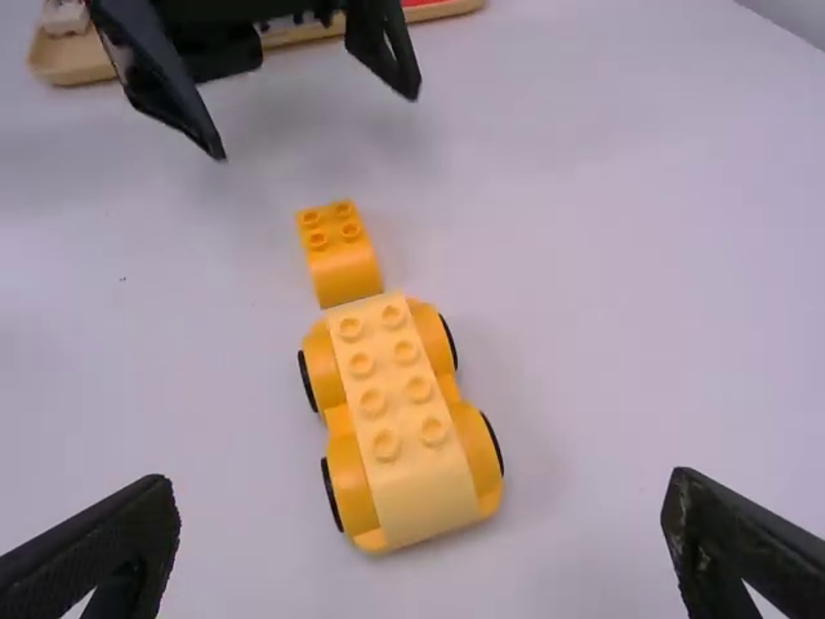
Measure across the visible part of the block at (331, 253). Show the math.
Physical span ≈ 3.1 cm
Opposite edges: (307, 261), (371, 242)
Apparent span = √((371 − 307)² + (261 − 242)²) = 67 px
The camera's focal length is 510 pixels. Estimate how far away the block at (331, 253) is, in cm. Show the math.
Distance from the camera = focal length × physical span / apparent span = 510 × 3.1 / 67 = 23.6 cm
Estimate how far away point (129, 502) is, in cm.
8.1
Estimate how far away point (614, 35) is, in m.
0.40
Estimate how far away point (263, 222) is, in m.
0.28
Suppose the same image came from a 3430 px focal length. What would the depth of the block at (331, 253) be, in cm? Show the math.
Distance from the camera = focal length × physical span / apparent span = 3430 × 3.1 / 67 = 158.7 cm
